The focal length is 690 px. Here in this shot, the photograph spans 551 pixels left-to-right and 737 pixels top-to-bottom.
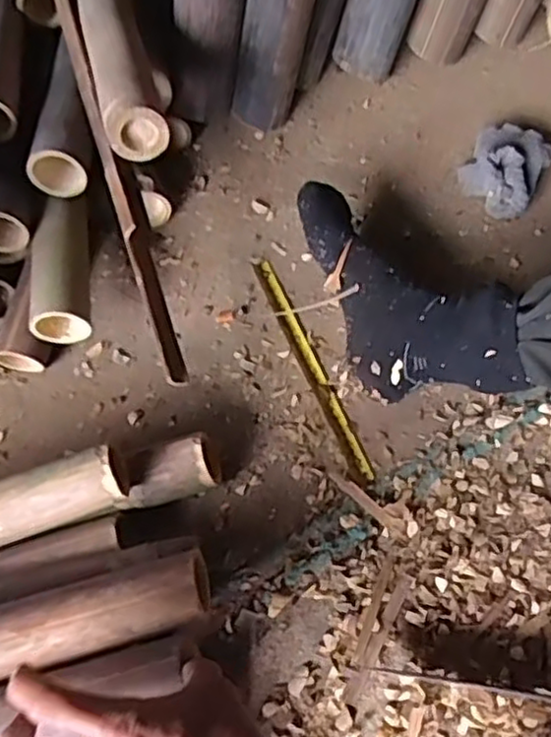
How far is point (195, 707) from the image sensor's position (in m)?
0.44

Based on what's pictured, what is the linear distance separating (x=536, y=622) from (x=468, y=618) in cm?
5.9

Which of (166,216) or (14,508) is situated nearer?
(14,508)

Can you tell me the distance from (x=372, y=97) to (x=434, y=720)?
29.02 inches

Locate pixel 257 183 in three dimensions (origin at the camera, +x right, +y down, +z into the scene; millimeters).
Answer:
(-12, -221, 877)

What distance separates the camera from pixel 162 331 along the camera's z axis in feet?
2.26

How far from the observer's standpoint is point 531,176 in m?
0.76

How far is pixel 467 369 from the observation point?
0.61 m

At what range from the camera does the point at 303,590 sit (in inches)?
23.95

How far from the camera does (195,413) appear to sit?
739mm

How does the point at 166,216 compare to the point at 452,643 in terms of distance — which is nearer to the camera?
the point at 452,643

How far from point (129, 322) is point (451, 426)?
0.38m

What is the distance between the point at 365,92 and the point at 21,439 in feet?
1.92

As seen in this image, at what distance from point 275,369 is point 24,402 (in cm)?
27.1

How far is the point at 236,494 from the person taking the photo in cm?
68.0

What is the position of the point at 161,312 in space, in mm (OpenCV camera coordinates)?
(-100, -50, 695)

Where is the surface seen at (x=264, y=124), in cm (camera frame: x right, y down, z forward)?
(-0.3, -30.2, 90.5)

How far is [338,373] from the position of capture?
2.364 ft

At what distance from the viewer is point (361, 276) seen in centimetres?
68.4

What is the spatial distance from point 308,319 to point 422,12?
41.7 centimetres
